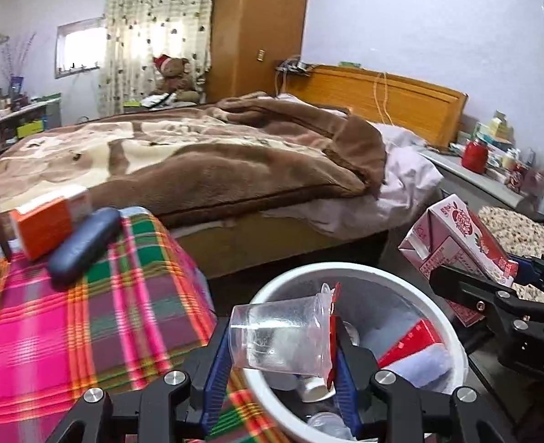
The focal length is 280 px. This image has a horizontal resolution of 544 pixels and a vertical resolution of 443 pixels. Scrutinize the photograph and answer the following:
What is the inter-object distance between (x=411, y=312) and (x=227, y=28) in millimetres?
2299

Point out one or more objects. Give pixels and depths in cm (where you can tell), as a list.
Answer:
- clear plastic cup [280,338]
- brown blanket [194,160]: 66.9 cm

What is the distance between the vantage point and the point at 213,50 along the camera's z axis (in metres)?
2.154

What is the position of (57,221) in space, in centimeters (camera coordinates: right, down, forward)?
(-30.6, -1.0, 31.5)

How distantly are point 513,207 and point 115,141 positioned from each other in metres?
1.251

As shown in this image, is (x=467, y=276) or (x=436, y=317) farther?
(x=436, y=317)

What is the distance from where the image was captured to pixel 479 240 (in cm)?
13.8

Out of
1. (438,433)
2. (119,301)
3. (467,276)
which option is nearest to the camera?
(438,433)

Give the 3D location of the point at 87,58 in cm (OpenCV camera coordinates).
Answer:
(-166.6, -153.3, 180.9)

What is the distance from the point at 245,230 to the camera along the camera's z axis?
27.19 inches

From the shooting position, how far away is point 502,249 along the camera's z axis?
14.1 cm

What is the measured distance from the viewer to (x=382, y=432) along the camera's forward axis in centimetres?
5.7

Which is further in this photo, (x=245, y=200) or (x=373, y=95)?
(x=373, y=95)

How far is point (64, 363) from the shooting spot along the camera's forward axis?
18.5cm

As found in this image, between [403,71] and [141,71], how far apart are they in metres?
2.137

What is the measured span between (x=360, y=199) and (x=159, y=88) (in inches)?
89.00

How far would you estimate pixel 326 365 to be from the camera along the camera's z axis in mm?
93

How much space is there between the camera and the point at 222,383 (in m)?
0.084
